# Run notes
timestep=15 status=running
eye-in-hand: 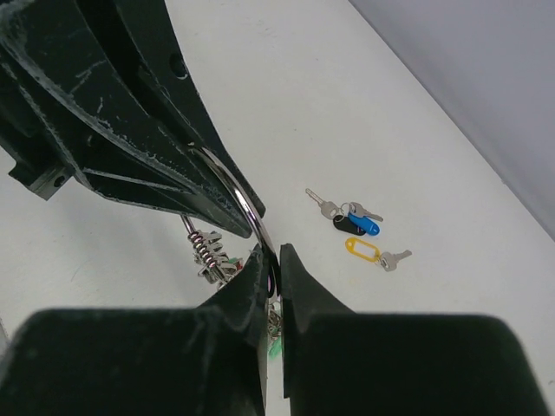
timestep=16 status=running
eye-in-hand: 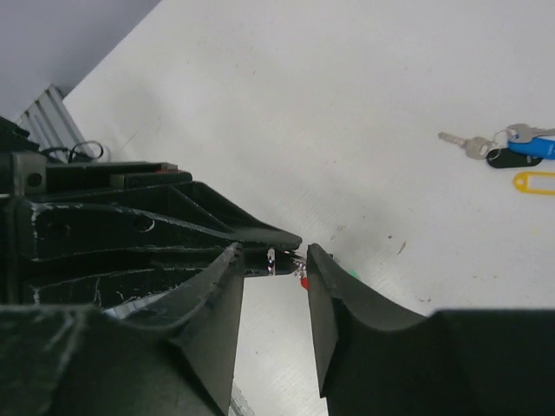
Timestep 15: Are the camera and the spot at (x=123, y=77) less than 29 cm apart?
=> yes
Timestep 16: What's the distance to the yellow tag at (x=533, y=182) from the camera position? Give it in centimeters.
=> 32.5
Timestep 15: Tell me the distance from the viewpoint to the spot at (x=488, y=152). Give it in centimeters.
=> 60.3
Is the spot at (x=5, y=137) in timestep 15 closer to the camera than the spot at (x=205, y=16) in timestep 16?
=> yes
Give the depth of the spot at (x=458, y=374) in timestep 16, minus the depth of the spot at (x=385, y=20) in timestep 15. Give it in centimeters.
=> -63.0
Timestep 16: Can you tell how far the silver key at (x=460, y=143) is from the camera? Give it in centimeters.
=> 36.0
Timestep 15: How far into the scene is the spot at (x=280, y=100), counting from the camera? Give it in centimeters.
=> 51.1
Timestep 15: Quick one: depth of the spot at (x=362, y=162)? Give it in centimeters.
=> 50.5
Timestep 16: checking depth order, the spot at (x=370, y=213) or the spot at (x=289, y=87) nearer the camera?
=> spot at (x=370, y=213)
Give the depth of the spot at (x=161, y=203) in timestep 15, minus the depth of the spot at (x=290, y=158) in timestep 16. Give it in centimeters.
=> -26.1
